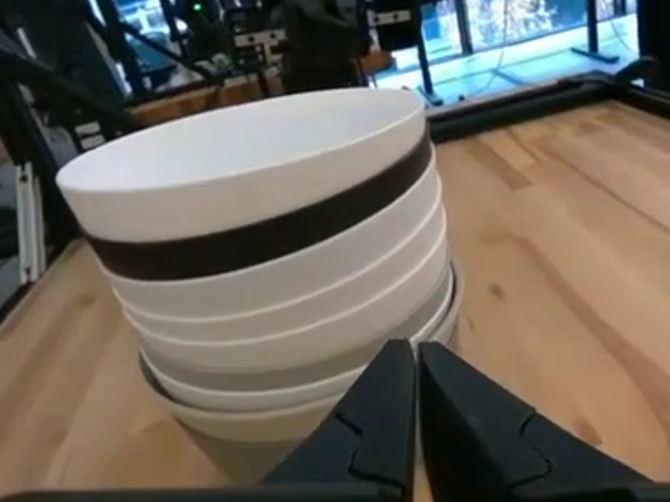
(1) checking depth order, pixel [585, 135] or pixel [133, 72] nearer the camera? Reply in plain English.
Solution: Depth-wise, of pixel [585, 135] and pixel [133, 72], the nearer is pixel [585, 135].
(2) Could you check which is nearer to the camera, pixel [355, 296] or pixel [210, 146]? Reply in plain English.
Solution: Comparing pixel [355, 296] with pixel [210, 146], the nearer to the camera is pixel [355, 296].
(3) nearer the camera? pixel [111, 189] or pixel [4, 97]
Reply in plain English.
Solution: Of pixel [111, 189] and pixel [4, 97], the one in front from the camera's view is pixel [111, 189].
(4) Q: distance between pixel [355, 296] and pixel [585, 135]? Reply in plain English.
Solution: The distance from pixel [355, 296] to pixel [585, 135] is 51 centimeters.
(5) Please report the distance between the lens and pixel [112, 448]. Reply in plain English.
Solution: Relative to the camera, pixel [112, 448] sits at a depth of 35 centimeters.
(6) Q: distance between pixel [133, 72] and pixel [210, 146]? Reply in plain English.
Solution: In the real scene, pixel [133, 72] and pixel [210, 146] are separated by 212 centimeters, point to point.
